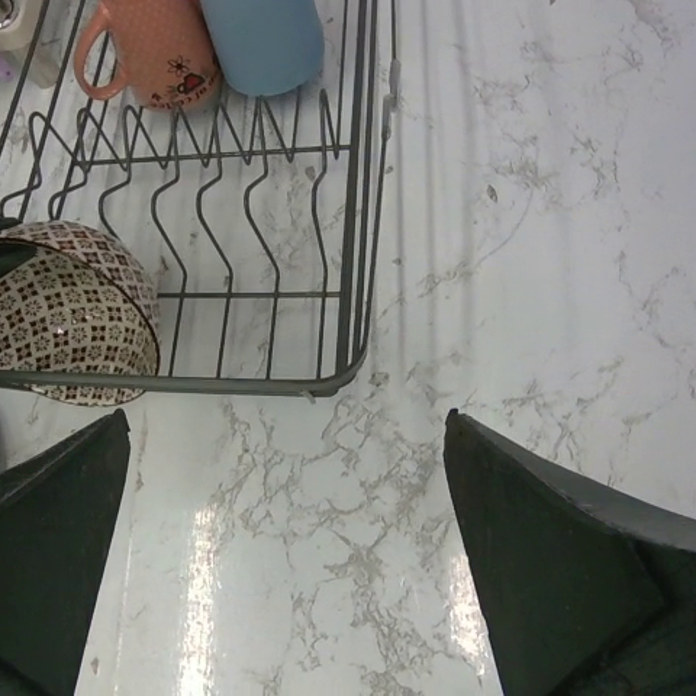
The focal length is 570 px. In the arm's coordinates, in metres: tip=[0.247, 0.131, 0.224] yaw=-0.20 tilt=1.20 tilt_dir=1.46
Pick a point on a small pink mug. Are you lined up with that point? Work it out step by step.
Small pink mug: at (167, 61)
Going straight down, the gripper lands at: (358, 492)
Offset right in the picture ≈ -0.118 m
Offset up in the picture ≈ 0.294 m
Picture right, in the arm's axes = (cos(yaw), sin(yaw)) = (cos(-0.20), sin(-0.20)) = (0.980, -0.199)
Picture up, in the arm's axes = (-sin(yaw), cos(yaw)) = (0.199, 0.980)
Move = offset right × picture right + offset up × picture up = -0.118 × (0.980, -0.199) + 0.294 × (0.199, 0.980) = (-0.057, 0.312) m
Goal = tip + move = (0.247, 0.131) + (-0.057, 0.312) = (0.190, 0.443) m
Length of the move = √((-0.057)² + 0.312²) = 0.317 m
Lined up (within 0.02 m)? 0.317 ≥ 0.02, so no
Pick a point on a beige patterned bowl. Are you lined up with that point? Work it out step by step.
Beige patterned bowl: at (77, 311)
Going straight down, the gripper lands at: (358, 492)
Offset right in the picture ≈ -0.155 m
Offset up in the picture ≈ 0.101 m
Picture right, in the arm's axes = (cos(yaw), sin(yaw)) = (cos(-0.20), sin(-0.20)) = (0.980, -0.199)
Picture up, in the arm's axes = (-sin(yaw), cos(yaw)) = (0.199, 0.980)
Move = offset right × picture right + offset up × picture up = -0.155 × (0.980, -0.199) + 0.101 × (0.199, 0.980) = (-0.132, 0.130) m
Goal = tip + move = (0.247, 0.131) + (-0.132, 0.130) = (0.115, 0.261) m
Length of the move = √((-0.132)² + 0.130²) = 0.185 m
Lined up (within 0.02 m)? 0.185 ≥ 0.02, so no
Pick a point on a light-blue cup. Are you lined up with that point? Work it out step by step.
Light-blue cup: at (267, 39)
Going straight down, the gripper lands at: (358, 492)
Offset right in the picture ≈ -0.043 m
Offset up in the picture ≈ 0.293 m
Picture right, in the arm's axes = (cos(yaw), sin(yaw)) = (cos(-0.20), sin(-0.20)) = (0.980, -0.199)
Picture up, in the arm's axes = (-sin(yaw), cos(yaw)) = (0.199, 0.980)
Move = offset right × picture right + offset up × picture up = -0.043 × (0.980, -0.199) + 0.293 × (0.199, 0.980) = (0.016, 0.296) m
Goal = tip + move = (0.247, 0.131) + (0.016, 0.296) = (0.263, 0.427) m
Length of the move = √(0.016² + 0.296²) = 0.296 m
Lined up (within 0.02 m)? 0.296 ≥ 0.02, so no
